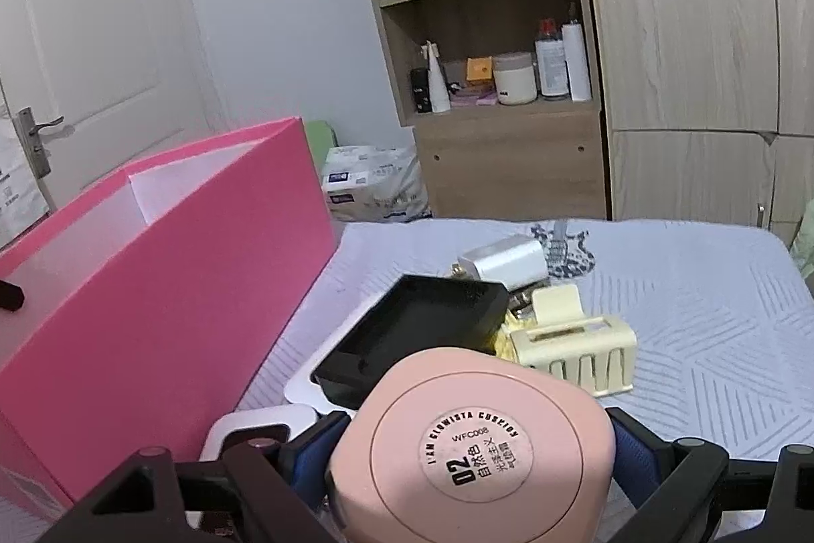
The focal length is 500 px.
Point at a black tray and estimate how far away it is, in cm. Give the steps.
Location: (424, 312)
Edges: (314, 371), (506, 288)
Size in the image = √((506 - 314)² + (371 - 288)²) = 209 px
Actual size ≈ 9.9 cm
Depth = focal length × actual size / size in the image = 500 × 9.9 / 209 = 23.7 cm
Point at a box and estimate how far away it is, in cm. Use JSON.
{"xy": [160, 288], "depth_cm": 19.5}
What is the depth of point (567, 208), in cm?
118.3
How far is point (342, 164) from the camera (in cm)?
140.8
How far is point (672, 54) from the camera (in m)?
0.882
